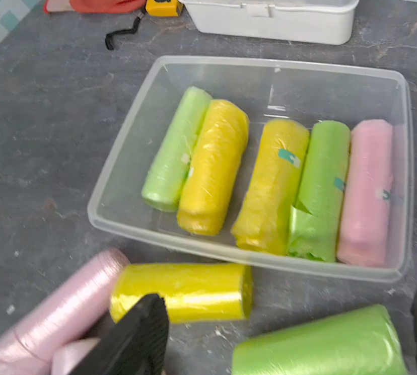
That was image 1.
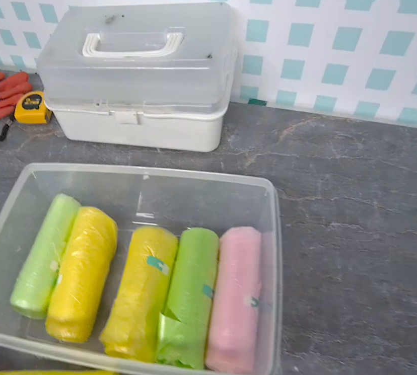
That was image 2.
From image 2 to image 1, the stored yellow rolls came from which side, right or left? Left.
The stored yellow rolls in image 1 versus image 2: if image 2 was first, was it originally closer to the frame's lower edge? Yes.
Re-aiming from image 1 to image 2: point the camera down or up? Up.
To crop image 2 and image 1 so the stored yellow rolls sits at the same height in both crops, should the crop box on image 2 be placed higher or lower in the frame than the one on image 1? Lower.
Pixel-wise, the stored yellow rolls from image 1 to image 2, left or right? Left.
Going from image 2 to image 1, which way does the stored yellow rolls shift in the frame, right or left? Right.
